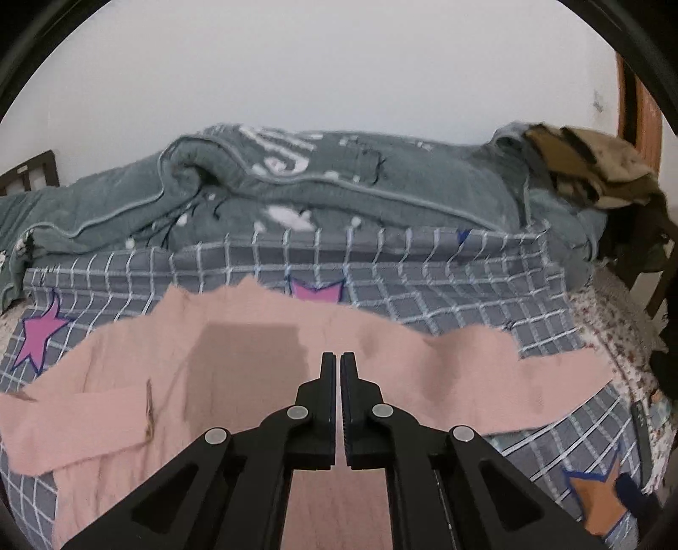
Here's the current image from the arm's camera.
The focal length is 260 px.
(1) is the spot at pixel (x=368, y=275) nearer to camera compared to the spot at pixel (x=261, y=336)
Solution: no
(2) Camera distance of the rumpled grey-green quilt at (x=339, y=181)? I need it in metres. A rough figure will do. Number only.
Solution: 0.37
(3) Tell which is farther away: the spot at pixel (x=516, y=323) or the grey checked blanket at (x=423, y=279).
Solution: grey checked blanket at (x=423, y=279)
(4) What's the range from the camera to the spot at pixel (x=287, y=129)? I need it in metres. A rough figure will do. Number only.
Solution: 0.60
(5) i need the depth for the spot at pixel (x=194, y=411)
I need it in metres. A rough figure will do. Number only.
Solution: 0.19
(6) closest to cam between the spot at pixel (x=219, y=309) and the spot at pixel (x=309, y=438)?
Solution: spot at pixel (x=309, y=438)
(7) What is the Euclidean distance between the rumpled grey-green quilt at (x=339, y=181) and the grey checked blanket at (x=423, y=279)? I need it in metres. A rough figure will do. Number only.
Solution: 0.20
